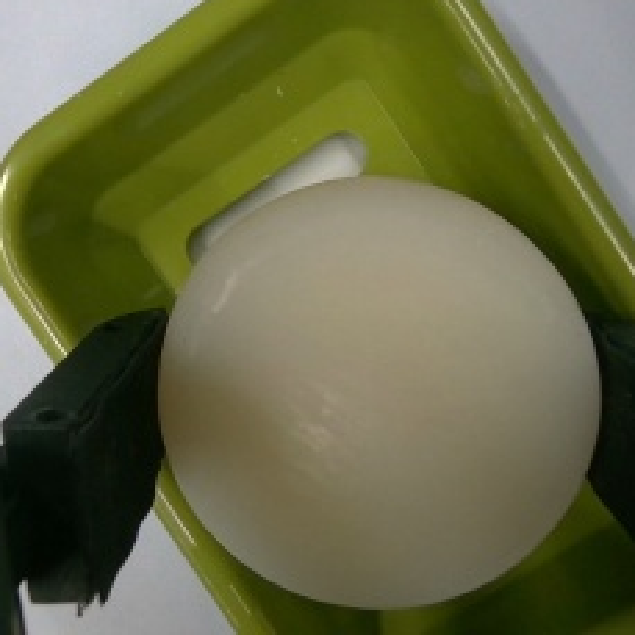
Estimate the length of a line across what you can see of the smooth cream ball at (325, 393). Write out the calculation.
Actual span ≈ 5.7 cm
Endpoints: (162, 393), (597, 393)
Apparent span = 597 - 162 = 435 px
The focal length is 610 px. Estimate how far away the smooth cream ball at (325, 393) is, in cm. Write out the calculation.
Distance = focal length * actual span / apparent span = 610 * 5.7 / 435 = 8.0 cm
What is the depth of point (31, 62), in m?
0.135
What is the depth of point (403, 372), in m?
0.073
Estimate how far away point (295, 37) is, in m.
0.109
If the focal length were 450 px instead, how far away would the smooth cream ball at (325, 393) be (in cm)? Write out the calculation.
Distance = focal length * actual span / apparent span = 450 * 5.7 / 435 = 5.9 cm
